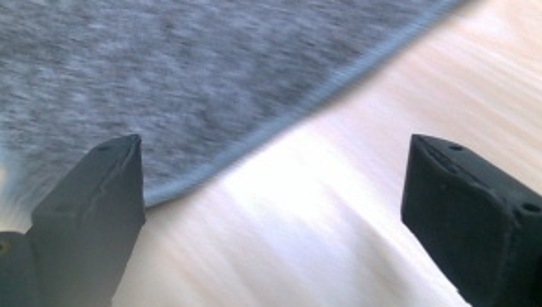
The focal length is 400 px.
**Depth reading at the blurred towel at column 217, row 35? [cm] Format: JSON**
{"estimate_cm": 17.4}

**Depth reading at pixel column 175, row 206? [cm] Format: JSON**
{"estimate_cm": 13.7}

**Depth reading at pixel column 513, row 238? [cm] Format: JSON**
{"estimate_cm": 6.7}

